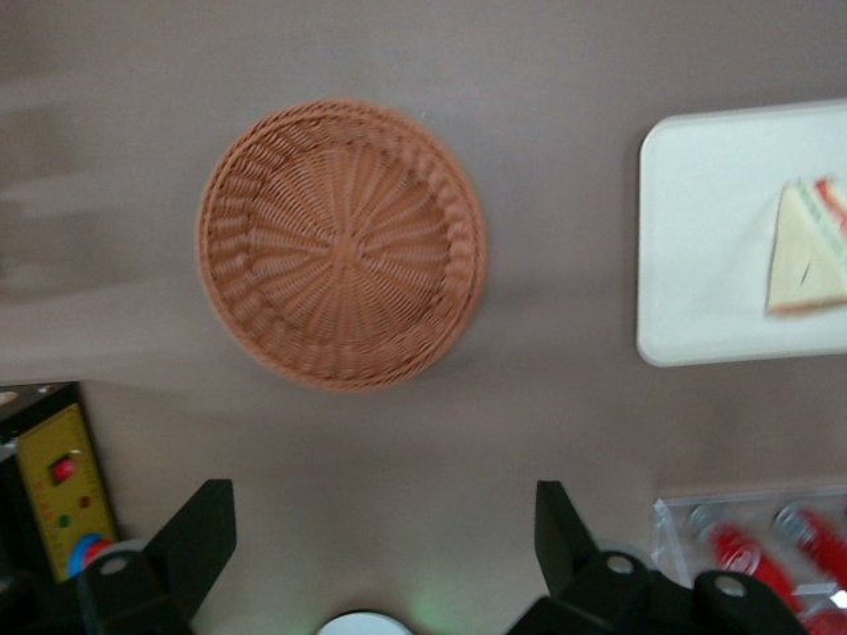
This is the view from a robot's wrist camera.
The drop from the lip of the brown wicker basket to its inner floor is 4.8 cm.
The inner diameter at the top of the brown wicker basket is 27.6 cm.
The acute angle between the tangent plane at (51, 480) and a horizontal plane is 90°.
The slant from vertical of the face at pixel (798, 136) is 90°.
